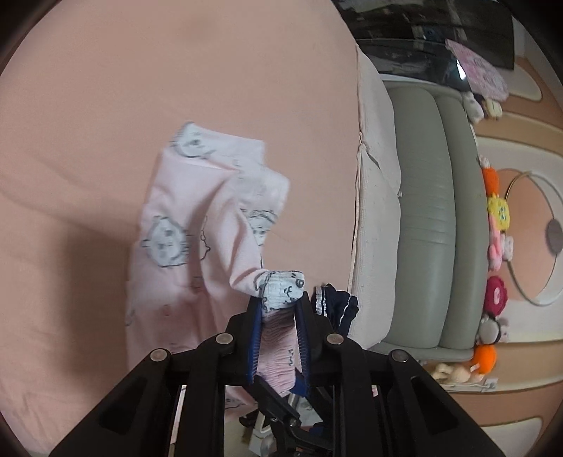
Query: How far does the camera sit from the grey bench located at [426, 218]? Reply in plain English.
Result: Around 793 millimeters.
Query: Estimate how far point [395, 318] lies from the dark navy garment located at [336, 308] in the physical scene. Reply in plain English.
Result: Just about 620 millimeters.
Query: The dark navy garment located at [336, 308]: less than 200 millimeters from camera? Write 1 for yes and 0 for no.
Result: 0
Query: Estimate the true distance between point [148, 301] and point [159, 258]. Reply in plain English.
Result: It comes to 35 millimeters.
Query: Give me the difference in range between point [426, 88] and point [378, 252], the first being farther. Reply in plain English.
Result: It's 202 millimeters farther away.
